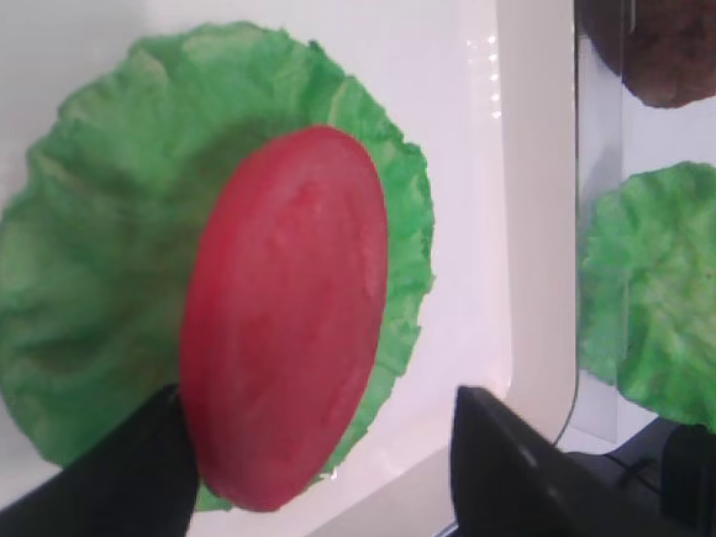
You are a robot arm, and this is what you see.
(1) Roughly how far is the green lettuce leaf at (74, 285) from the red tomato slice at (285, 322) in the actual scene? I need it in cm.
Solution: ~4.7 cm.
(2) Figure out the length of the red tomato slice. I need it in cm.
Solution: ~7.7 cm.
